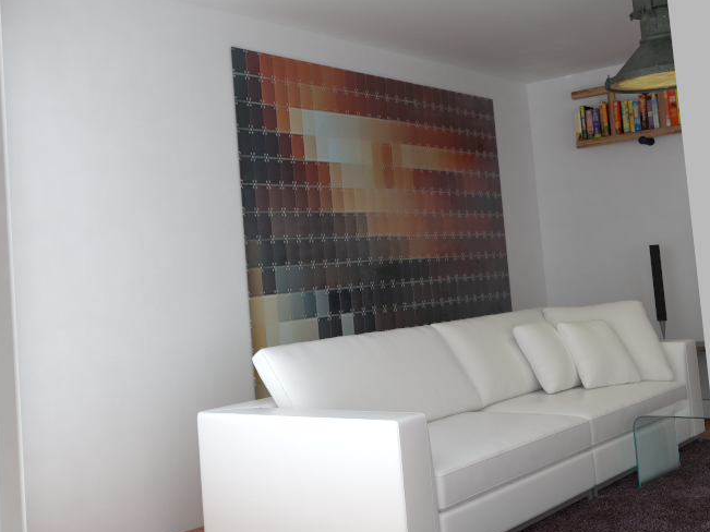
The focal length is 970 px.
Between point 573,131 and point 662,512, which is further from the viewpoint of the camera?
point 573,131

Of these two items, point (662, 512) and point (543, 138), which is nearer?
point (662, 512)

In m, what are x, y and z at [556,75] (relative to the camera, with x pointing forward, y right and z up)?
(7.38, 1.52, 1.44)

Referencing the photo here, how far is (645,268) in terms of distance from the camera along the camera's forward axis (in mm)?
7136

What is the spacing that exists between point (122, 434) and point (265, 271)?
47.1 inches

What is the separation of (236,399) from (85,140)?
1.48 metres

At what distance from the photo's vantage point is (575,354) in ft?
17.6

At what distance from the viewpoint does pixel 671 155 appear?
6.99 metres

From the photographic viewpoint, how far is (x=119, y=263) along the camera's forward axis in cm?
421

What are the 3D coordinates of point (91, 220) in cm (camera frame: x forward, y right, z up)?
(409, -114, 19)

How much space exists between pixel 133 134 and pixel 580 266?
4.14 metres

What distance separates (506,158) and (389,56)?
1558 mm

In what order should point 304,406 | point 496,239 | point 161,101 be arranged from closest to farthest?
point 304,406, point 161,101, point 496,239

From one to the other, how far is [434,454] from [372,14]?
255cm

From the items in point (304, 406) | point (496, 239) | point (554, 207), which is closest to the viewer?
point (304, 406)

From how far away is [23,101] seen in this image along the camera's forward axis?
3849 mm

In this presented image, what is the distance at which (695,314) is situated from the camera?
6948mm

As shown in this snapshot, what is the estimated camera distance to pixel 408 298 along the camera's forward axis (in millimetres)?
6023

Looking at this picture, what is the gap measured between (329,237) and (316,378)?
61.7 inches

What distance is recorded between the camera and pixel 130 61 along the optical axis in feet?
14.2

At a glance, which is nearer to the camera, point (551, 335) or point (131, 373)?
point (131, 373)

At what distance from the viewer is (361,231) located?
5676 mm

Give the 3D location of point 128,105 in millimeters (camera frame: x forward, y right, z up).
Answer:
(4306, -1032, 731)
